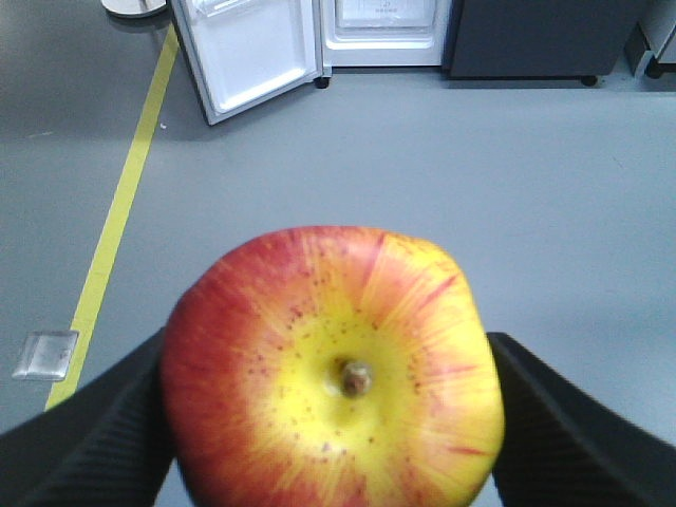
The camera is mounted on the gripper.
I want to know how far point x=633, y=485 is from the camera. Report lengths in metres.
approximately 0.069 m
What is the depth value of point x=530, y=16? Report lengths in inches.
approximately 54.9 in
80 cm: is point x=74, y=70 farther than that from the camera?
yes
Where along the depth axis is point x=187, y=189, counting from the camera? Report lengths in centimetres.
approximately 140.4 cm
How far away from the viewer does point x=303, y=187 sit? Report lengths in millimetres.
approximately 1397 mm
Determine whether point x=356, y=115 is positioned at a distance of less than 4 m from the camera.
yes
